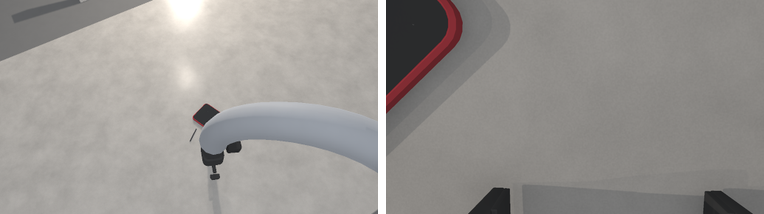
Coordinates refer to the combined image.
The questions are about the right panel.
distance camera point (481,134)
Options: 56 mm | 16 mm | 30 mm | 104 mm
104 mm
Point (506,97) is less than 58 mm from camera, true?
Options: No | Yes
No
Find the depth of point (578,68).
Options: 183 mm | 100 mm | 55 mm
100 mm
